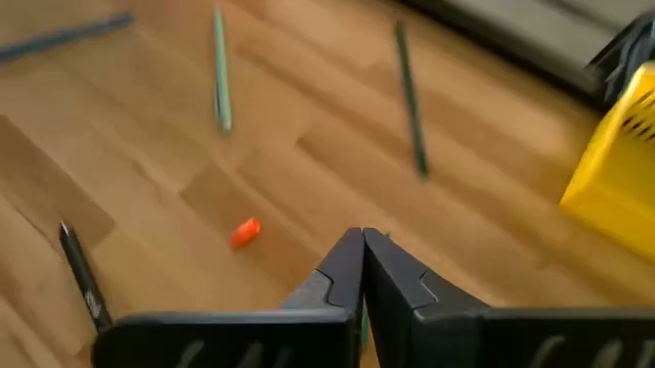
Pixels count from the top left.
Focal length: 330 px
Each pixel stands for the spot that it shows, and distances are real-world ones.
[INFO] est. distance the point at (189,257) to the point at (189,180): 6.1 centimetres.
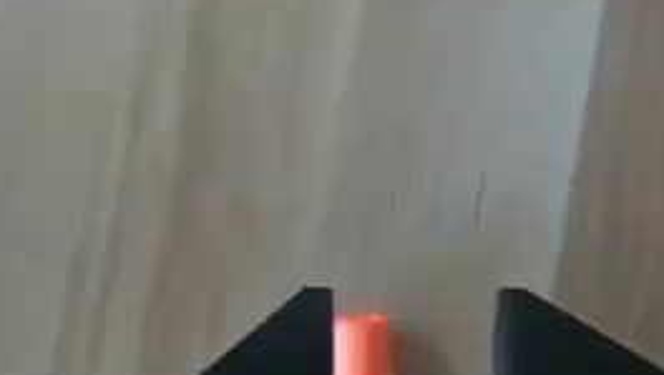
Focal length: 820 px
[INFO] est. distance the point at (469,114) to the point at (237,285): 5.3 centimetres.
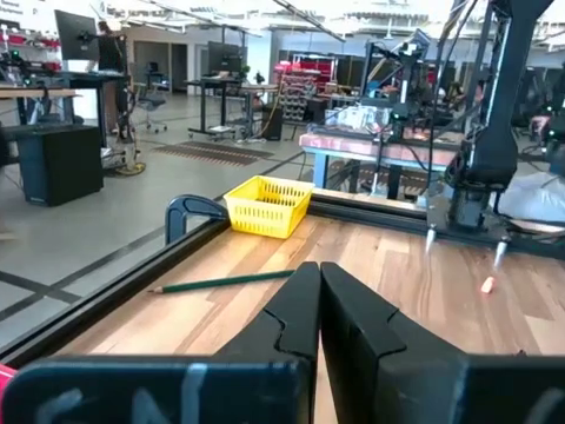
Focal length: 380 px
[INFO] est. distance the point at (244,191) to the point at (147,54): 485.3 centimetres.
